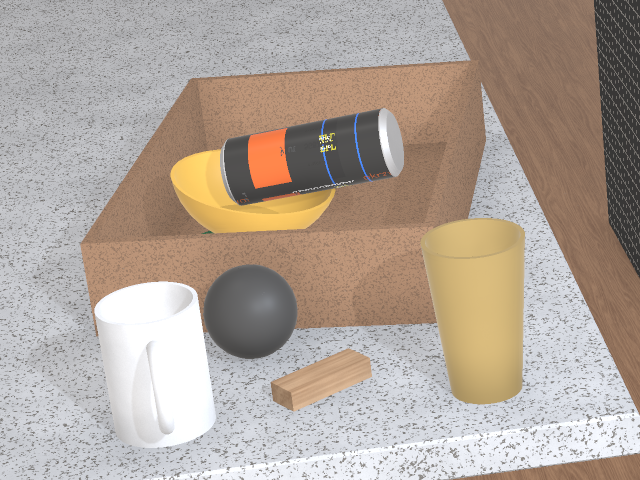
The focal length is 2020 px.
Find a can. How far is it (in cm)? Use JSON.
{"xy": [312, 157], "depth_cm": 151.8}
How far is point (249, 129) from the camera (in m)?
1.816
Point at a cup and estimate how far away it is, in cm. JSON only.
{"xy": [479, 305], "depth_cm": 128.9}
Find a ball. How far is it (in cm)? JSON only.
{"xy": [250, 311], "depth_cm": 139.0}
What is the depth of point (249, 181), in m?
1.535
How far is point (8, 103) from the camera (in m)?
2.062
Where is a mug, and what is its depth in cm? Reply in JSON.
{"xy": [155, 364], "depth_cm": 126.9}
